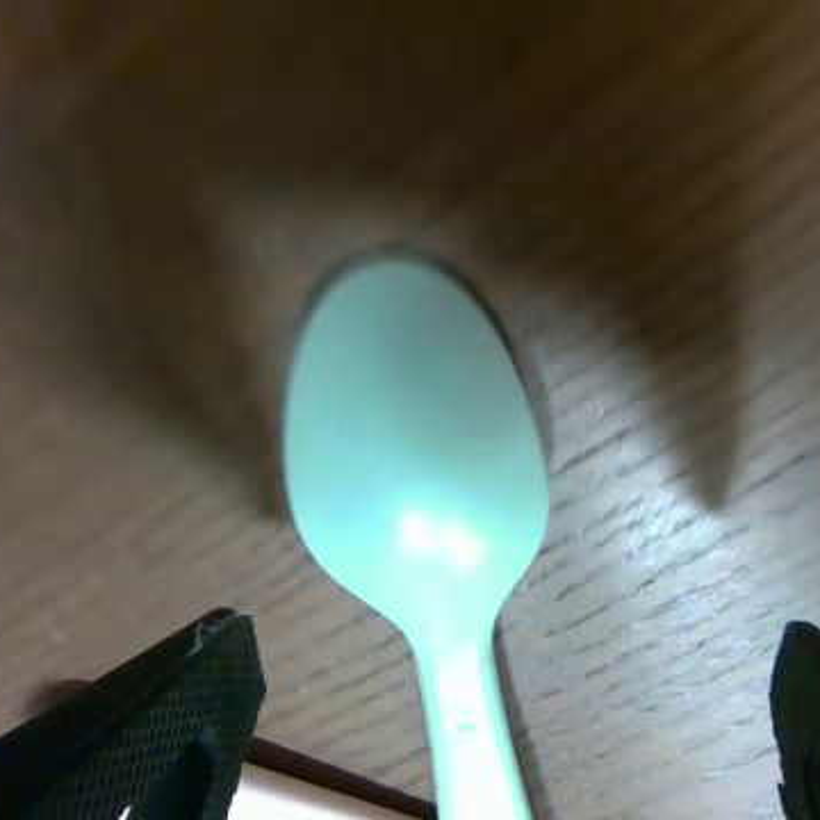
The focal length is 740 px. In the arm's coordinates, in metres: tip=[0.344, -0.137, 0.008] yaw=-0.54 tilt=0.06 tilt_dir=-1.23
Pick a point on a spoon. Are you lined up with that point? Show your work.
Spoon: at (413, 452)
Spot straight below the gripper: (501, 611)
Offset right in the picture ≈ -0.011 m
Offset up in the picture ≈ 0.027 m
Picture right, in the arm's axes = (cos(yaw), sin(yaw)) = (cos(-0.54), sin(-0.54)) = (0.858, -0.514)
Picture up, in the arm's axes = (-sin(yaw), cos(yaw)) = (0.514, 0.858)
Move = offset right * picture right + offset up * picture up = -0.011 * (0.858, -0.514) + 0.027 * (0.514, 0.858) = (0.004, 0.029) m
New position = tip + move = (0.344, -0.137) + (0.004, 0.029) = (0.348, -0.108) m
Distance to move = sqrt(0.004^2 + 0.029^2) = 0.029 m
Lined up (within 0.02 m)? 0.029 >= 0.02, so no
